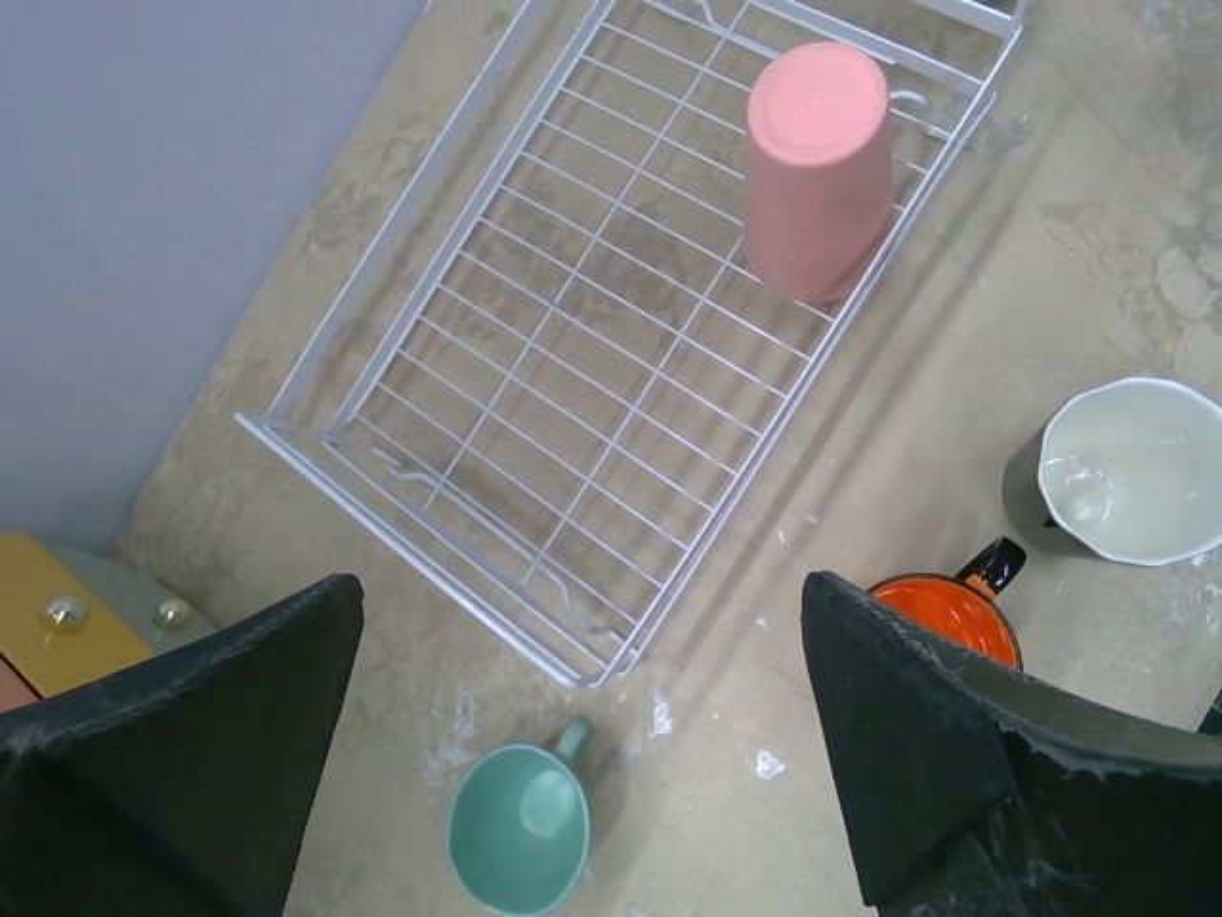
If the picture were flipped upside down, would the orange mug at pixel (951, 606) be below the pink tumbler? no
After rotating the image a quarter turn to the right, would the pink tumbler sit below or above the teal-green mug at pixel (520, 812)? below
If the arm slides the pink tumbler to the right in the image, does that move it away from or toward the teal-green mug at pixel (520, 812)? away from
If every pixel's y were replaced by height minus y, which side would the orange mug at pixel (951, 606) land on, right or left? right
